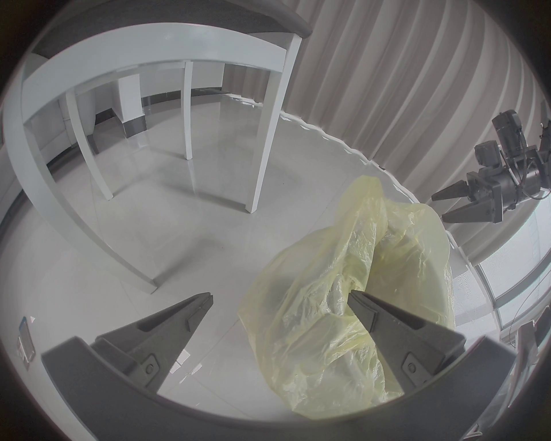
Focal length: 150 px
> What is the depth value of the spot at (410, 193)?
93.3 centimeters
> Range to the spot at (138, 206)?
33.1 centimeters
> Please tell me the depth of the spot at (234, 308) as seen from the camera.
27.1 centimeters
> Looking at this photo, is the spot at (297, 142) farther from the camera than the spot at (229, 272)?
yep
> Which is nearer to the camera, would you say: the spot at (140, 229) or the spot at (316, 156)?
the spot at (140, 229)
